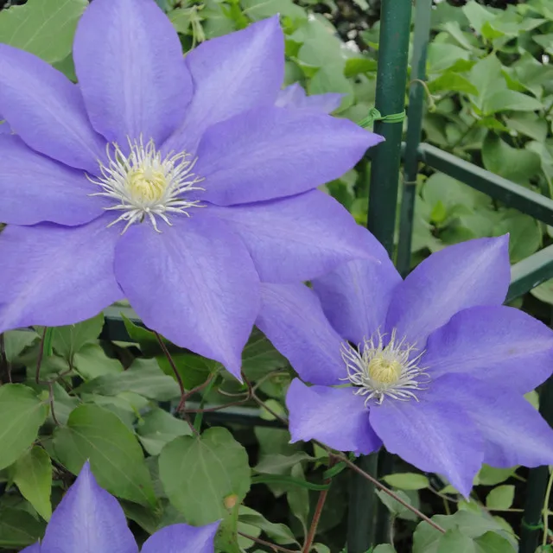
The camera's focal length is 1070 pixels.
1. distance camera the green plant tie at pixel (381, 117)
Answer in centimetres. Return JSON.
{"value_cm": 46.3}
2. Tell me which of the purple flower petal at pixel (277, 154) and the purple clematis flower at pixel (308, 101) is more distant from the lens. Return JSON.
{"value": "purple clematis flower"}
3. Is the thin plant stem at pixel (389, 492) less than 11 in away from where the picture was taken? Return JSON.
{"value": false}
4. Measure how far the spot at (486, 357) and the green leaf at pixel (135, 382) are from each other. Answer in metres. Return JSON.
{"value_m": 0.182}
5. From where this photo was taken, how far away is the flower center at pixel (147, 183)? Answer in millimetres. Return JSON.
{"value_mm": 394}
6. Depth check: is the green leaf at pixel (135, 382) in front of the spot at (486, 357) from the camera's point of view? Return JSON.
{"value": false}
